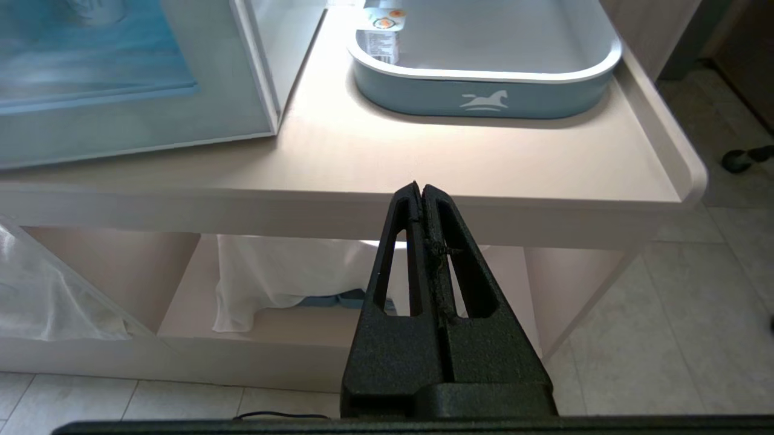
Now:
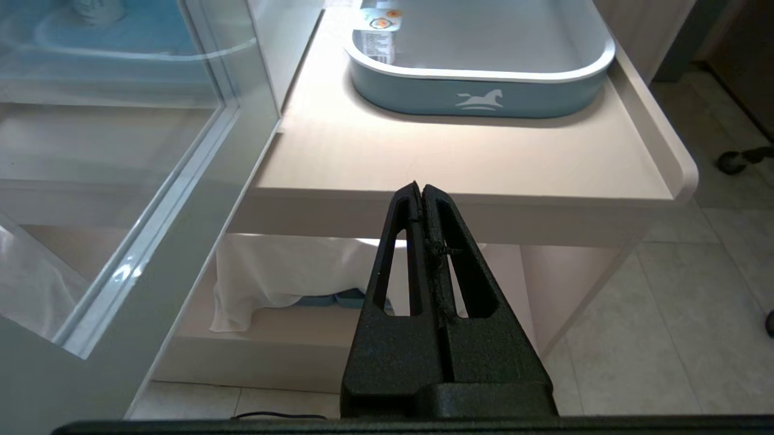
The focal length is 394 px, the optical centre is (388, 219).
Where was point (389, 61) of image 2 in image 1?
[393, 62]
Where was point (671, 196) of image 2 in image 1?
[679, 198]
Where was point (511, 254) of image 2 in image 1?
[514, 256]
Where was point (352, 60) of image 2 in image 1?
[355, 61]
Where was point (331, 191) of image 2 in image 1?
[334, 193]
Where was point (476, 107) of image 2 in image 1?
[480, 108]
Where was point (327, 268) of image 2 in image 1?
[330, 269]
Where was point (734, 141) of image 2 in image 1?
[739, 140]
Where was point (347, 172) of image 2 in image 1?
[351, 174]
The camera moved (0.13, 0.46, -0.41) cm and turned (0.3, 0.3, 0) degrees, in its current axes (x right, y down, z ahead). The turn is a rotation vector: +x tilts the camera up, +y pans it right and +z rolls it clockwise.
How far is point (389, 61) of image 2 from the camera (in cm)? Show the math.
Same point in image 1: (393, 62)
Lens distortion: small
With the camera's turn undone = (393, 62) rotated by (-0.3, -0.3, 0) degrees = (391, 64)
Disparity in y = 64 - 61 = 3 px, too small to triangulate
Estimated depth ~ 55.1 cm
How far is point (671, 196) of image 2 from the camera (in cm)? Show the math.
Same point in image 1: (679, 198)
Lens distortion: small
With the camera's turn undone = (679, 198) rotated by (-0.3, -0.3, 0) degrees = (676, 200)
Disparity in x = 676 - 671 = 5 px, too small to triangulate
Estimated depth ~ 40.8 cm
